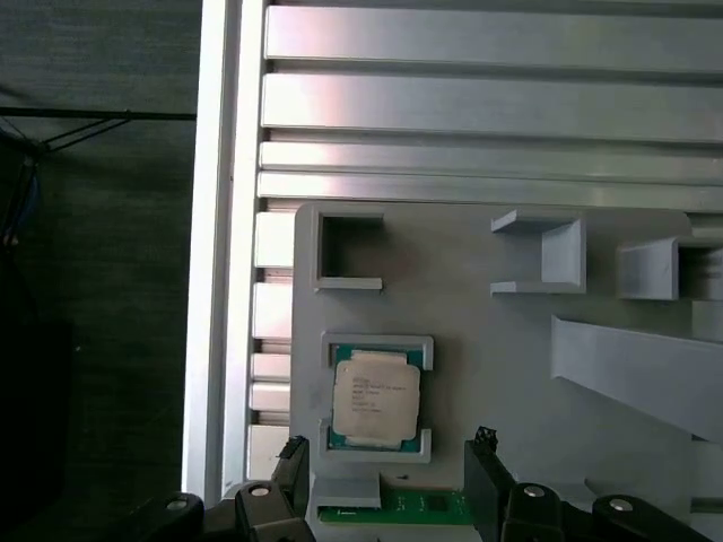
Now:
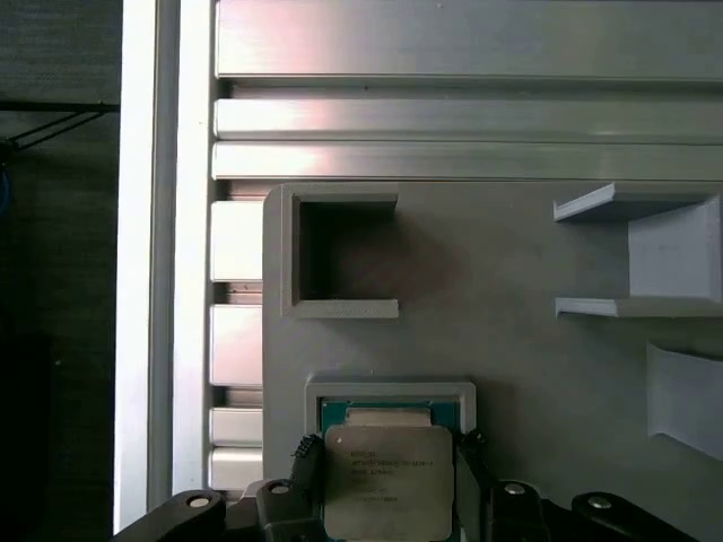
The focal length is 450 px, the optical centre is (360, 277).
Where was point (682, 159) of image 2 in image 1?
[582, 191]
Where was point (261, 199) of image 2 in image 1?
[292, 211]
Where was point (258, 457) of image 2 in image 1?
[285, 388]
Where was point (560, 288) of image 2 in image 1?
[494, 277]
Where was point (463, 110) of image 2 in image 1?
[432, 153]
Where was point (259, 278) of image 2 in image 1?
[288, 265]
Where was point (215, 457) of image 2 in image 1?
[254, 388]
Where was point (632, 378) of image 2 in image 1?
[541, 340]
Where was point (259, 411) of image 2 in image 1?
[286, 356]
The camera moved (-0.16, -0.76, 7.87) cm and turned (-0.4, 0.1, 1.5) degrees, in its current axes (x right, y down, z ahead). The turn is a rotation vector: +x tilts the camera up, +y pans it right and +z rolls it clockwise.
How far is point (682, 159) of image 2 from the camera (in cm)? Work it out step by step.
In image 1: (582, 191)
Lens distortion: small
Without the rotation = (582, 191) rotated by (0.4, -0.1, -1.5) degrees = (579, 182)
Disparity in x = 579 - 682 = -103 px
Pixels from centre = 579 - 360 = 219 px
Depth = (focal length * move right - pixels from centre * move ahead) / disparity = (450 * (-0.16) - 219 * 7.87) / (-103) = (-72 - 1723.53) / (-103) = -1795.53 / (-103) = 17.4 cm
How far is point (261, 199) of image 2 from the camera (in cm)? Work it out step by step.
In image 1: (292, 211)
Lens distortion: small
Without the rotation = (292, 211) rotated by (0.4, -0.1, -1.5) degrees = (289, 210)
Disparity in x = 289 - 261 = 28 px
Pixels from centre = 289 - 360 = -71 px
Depth = (focal length * move right - pixels from centre * move ahead) / disparity = (450 * (-0.16) - (-71) * 7.87) / 28 = (-72 - (-558.77)) / 28 = 486.77 / 28 = 17.4 cm
